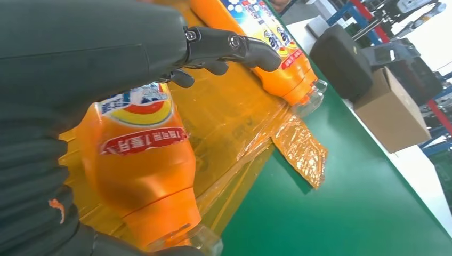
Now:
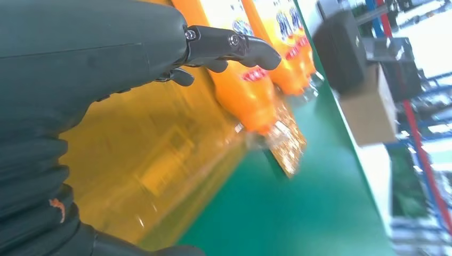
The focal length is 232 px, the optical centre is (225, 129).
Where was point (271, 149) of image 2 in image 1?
[289, 164]
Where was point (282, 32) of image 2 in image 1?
[272, 45]
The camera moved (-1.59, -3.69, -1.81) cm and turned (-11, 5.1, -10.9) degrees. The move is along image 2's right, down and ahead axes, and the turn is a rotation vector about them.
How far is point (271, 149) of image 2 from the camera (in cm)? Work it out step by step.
In image 1: (289, 164)
Lens distortion: small
With the camera's turn undone = (289, 164) rotated by (11, -5.1, 10.9) degrees = (263, 128)
Shift in y = 128 - 149 = -21 px
Pixels from centre = 128 - 129 = -1 px
Depth = (focal length * move down - pixels from centre * move ahead) / shift = (232 * (-3.69) - (-1) * (-1.81)) / (-21) = (-856.08 - 1.81) / (-21) = -857.89 / (-21) = 40.9 cm
